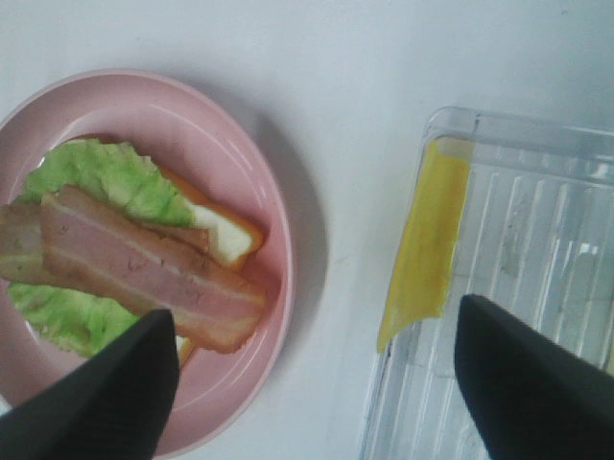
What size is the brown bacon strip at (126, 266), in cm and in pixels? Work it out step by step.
Real size: about 12.8 cm
Edges: (40, 222), (253, 331)
Size in the image = sqrt((253 - 40)^2 + (331 - 222)^2) = 239 px
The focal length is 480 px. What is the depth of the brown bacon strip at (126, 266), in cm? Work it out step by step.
Depth = focal length * real size / size in the image = 480 * 12.8 / 239 = 25.7 cm
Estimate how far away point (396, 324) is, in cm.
20.1
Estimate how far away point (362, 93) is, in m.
0.262
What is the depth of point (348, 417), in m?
0.270
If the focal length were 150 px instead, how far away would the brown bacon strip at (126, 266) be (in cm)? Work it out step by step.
Depth = focal length * real size / size in the image = 150 * 12.8 / 239 = 8.0 cm
